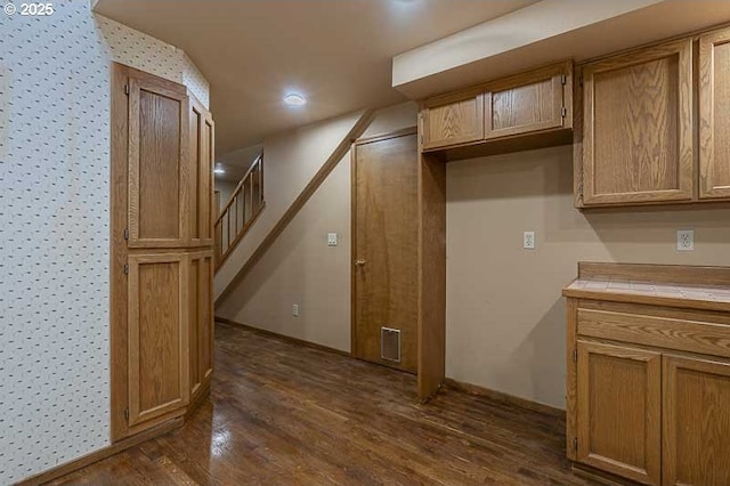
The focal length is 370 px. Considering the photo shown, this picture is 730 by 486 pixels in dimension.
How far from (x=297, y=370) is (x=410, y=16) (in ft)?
9.22

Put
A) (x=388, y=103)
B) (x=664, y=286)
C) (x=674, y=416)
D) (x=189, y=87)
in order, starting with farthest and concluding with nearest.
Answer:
(x=388, y=103)
(x=189, y=87)
(x=664, y=286)
(x=674, y=416)

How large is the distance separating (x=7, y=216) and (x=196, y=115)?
3.85 ft

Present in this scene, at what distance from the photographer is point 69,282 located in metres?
1.84

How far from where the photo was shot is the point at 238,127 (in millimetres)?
3943

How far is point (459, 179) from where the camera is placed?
112 inches

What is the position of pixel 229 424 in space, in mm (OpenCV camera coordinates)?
(-846, 1139, 2312)

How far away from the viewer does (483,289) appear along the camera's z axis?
2.75 m

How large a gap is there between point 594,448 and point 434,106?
6.99 ft

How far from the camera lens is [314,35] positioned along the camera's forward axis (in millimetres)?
2139

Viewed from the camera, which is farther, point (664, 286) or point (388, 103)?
point (388, 103)

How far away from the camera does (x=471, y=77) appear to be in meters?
2.23

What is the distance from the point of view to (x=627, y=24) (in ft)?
5.55

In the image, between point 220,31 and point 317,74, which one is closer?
point 220,31

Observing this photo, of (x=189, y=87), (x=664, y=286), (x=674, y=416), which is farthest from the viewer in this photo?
(x=189, y=87)

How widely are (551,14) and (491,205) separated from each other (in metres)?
1.23

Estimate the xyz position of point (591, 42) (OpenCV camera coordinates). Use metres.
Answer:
(1.13, -1.00, 1.84)

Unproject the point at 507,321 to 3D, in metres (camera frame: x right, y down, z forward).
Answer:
(1.02, 0.56, 2.64)

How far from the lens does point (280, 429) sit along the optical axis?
7.43 feet

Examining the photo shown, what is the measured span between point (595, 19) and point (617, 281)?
1.38 meters

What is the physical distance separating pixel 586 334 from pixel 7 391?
2.69m

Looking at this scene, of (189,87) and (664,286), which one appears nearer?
(664,286)

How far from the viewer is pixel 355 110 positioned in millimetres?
3424
